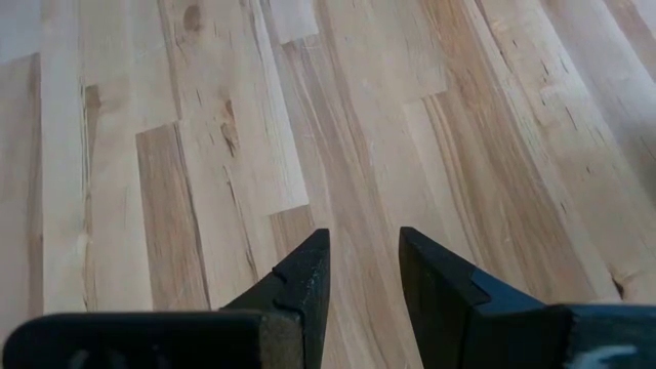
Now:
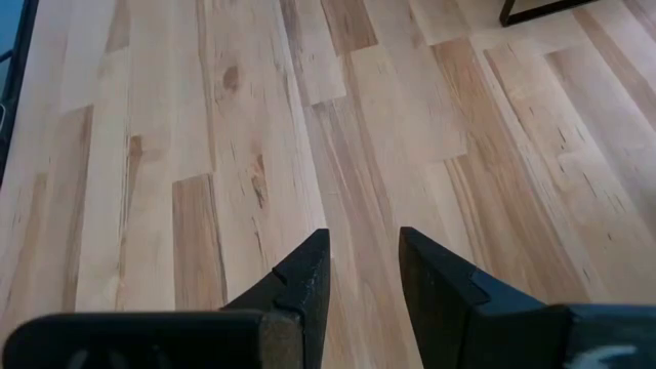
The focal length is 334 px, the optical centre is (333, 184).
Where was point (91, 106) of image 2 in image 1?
[37, 54]
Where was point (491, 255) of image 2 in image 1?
[470, 193]
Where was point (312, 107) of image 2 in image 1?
[281, 46]
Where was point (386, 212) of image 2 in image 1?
[363, 155]
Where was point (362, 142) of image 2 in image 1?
[336, 83]
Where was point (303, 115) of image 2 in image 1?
[273, 55]
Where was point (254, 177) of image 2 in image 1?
[223, 125]
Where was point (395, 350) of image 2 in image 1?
[374, 290]
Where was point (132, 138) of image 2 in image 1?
[88, 88]
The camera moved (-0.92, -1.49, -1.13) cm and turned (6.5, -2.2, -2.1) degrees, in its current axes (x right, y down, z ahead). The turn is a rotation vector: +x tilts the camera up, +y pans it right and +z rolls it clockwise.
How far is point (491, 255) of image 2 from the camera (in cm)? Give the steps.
Match in image 1: (470, 193)
Lens distortion: small
Without the rotation = (470, 193) rotated by (-6.5, 2.2, 2.1) degrees = (486, 237)
Shift in y = 237 - 255 = -18 px
Pixels from centre = 237 - 184 = 53 px
Depth = (focal length · move down - pixels from centre · move ahead) / shift = (334 · (-1.49) - 53 · (-1.13)) / (-18) = (-497.66 - (-59.89)) / (-18) = -437.77 / (-18) = 24.3 cm
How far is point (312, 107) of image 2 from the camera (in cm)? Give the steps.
Match in image 1: (281, 46)
Lens distortion: small
Without the rotation = (281, 46) rotated by (-6.5, 2.2, 2.1) degrees = (300, 88)
Shift in y = 88 - 107 = -19 px
Pixels from centre = 88 - 184 = -96 px
Depth = (focal length · move down - pixels from centre · move ahead) / shift = (334 · (-1.49) - (-96) · (-1.13)) / (-19) = (-497.66 - 108.48) / (-19) = -606.14 / (-19) = 31.9 cm
